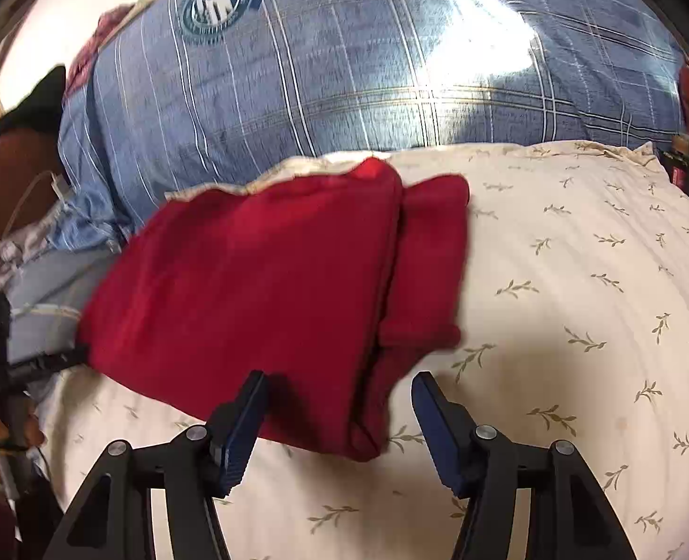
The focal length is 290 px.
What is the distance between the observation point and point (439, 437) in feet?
0.271

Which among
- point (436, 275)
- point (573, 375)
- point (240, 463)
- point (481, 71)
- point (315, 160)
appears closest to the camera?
point (240, 463)

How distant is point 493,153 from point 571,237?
0.157 m

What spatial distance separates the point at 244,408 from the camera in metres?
0.089

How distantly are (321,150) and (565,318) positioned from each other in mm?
332

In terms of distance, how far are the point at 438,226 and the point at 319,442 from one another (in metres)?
0.146

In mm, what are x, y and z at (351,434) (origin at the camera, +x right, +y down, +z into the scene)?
(3, 67, 115)

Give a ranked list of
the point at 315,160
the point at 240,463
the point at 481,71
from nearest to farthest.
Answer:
the point at 240,463
the point at 481,71
the point at 315,160

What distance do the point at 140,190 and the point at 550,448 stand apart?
61.8 centimetres

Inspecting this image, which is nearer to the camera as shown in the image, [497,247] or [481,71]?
[497,247]

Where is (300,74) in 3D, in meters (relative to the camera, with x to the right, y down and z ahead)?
(-0.053, -0.261, 0.300)

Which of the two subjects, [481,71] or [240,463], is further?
[481,71]

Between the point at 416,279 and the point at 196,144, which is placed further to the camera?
the point at 196,144

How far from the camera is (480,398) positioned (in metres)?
0.118

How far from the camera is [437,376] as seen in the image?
0.434ft

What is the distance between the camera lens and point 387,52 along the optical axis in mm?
268

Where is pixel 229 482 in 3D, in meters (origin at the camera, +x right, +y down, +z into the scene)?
(-0.033, 0.058, 0.064)

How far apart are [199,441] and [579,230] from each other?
25.0 cm

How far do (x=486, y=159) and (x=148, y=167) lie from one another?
516 millimetres

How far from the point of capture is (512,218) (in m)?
0.189

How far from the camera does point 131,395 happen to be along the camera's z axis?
18.2 centimetres

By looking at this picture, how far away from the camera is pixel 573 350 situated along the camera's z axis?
113 mm

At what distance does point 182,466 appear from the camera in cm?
5.6
